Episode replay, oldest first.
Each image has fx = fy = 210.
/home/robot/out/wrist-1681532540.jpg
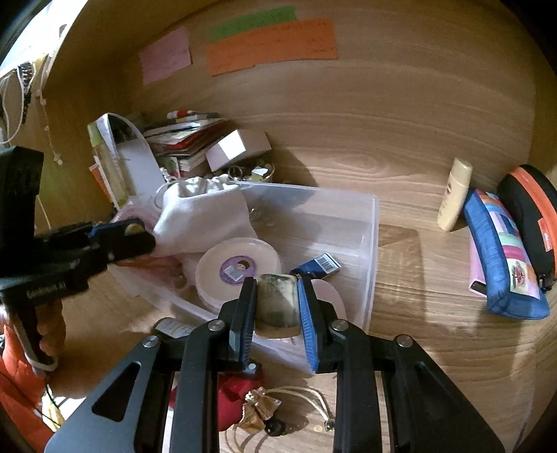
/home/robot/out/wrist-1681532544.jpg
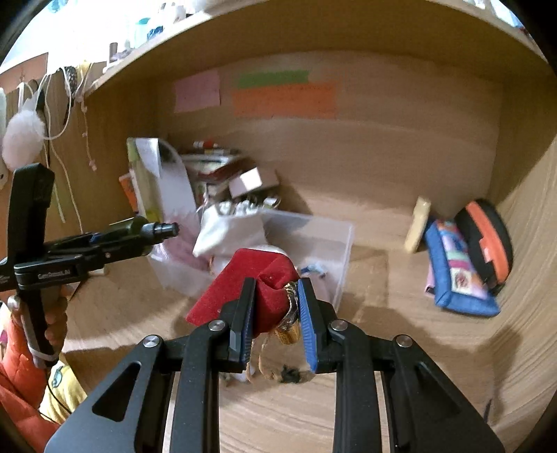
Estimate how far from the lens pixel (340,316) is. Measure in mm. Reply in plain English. Relative to the camera, pixel (340,316) sits at a depth of 253 millimeters.
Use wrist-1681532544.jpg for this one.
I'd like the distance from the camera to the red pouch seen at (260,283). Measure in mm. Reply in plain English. From where the picture was taken, the red pouch seen at (260,283) is about 114 millimeters away.
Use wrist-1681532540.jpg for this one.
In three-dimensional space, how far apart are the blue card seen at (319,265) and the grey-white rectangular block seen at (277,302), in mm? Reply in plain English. The 3D distance between the blue card seen at (319,265) and the grey-white rectangular block seen at (277,302) comes to 121 millimeters.
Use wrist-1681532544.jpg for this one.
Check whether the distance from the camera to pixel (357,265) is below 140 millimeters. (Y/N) N.
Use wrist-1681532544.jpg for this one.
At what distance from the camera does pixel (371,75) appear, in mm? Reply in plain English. Relative to the camera, pixel (371,75) sits at a depth of 255 millimeters.
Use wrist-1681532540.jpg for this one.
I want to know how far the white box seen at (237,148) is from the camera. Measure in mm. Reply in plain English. Relative to the camera, the white box seen at (237,148) sits at a depth of 269 millimeters.
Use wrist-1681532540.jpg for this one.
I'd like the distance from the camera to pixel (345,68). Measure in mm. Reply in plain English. From where the picture was taken, pixel (345,68) is about 205 millimeters away.
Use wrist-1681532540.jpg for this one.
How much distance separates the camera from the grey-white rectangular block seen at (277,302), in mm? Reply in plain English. The distance between the lens and the grey-white rectangular block seen at (277,302) is 109 millimeters.
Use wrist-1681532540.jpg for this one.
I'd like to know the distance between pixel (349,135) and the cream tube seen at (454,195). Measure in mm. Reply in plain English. The estimated distance from the cream tube seen at (454,195) to pixel (349,135) is 166 millimeters.
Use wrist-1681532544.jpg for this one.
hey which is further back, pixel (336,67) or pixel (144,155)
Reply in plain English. Of pixel (336,67) and pixel (144,155), the camera is farther from pixel (144,155).
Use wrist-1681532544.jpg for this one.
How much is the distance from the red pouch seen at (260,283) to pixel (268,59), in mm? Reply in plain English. Going straight from the red pouch seen at (260,283) to pixel (268,59) covers 393 millimeters.
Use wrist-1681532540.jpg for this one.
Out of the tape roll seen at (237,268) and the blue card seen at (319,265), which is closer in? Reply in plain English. Between the tape roll seen at (237,268) and the blue card seen at (319,265), the one that comes first in depth is the tape roll.
